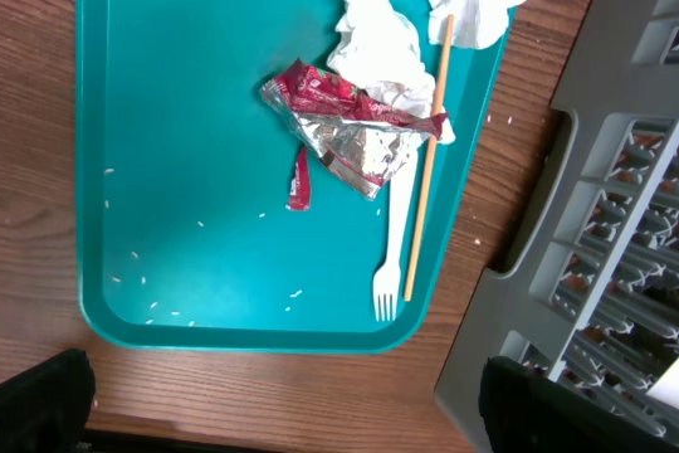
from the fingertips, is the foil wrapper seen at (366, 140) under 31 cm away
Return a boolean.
True
